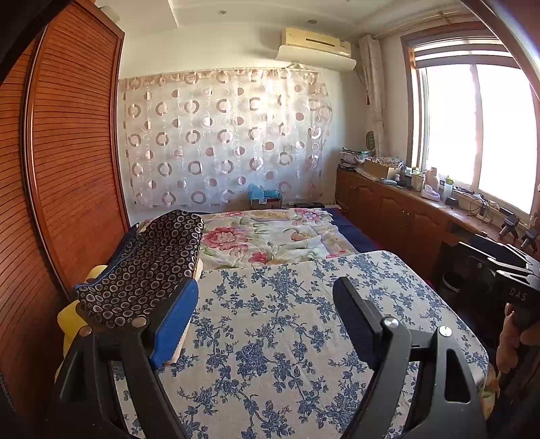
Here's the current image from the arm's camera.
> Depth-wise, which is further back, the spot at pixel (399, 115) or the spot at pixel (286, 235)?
The spot at pixel (399, 115).
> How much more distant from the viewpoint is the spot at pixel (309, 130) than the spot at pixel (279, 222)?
62 cm.
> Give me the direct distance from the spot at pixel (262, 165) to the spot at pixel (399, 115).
160 cm.
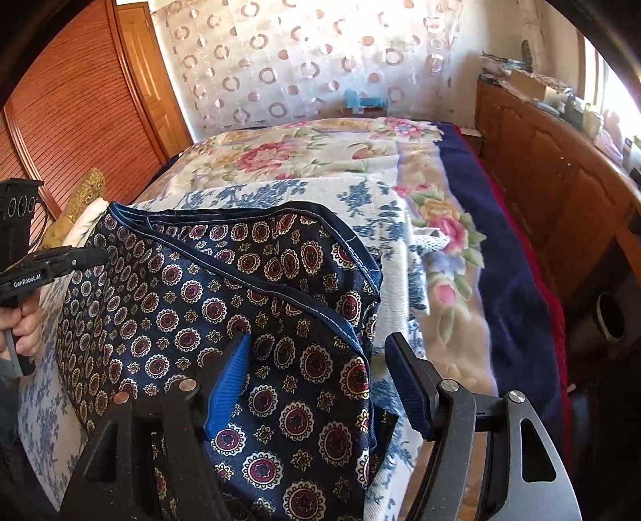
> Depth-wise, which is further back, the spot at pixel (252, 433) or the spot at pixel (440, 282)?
The spot at pixel (440, 282).
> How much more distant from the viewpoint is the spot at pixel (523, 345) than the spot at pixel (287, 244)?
16 cm.
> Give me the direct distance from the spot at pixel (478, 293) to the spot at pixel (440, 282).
8 cm.
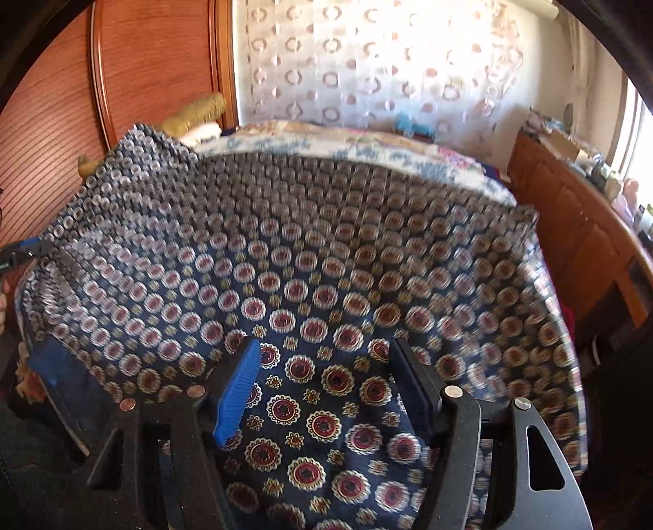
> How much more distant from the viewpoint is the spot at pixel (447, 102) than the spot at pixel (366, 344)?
134 cm.
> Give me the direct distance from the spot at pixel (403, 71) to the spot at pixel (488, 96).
69 cm.
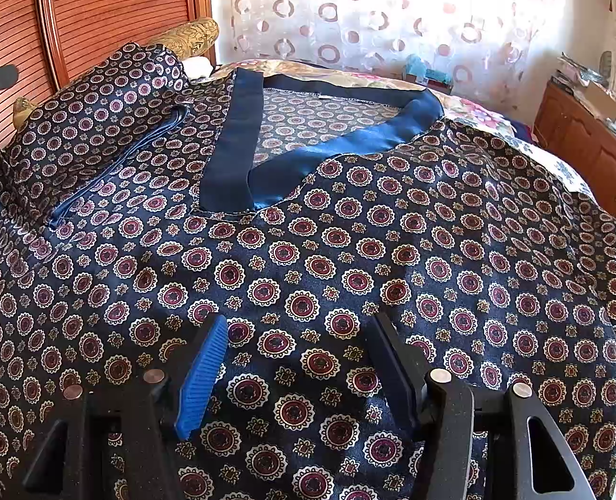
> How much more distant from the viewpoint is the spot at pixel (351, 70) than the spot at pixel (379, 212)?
158 cm.
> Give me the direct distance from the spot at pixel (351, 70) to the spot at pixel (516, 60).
118 cm.
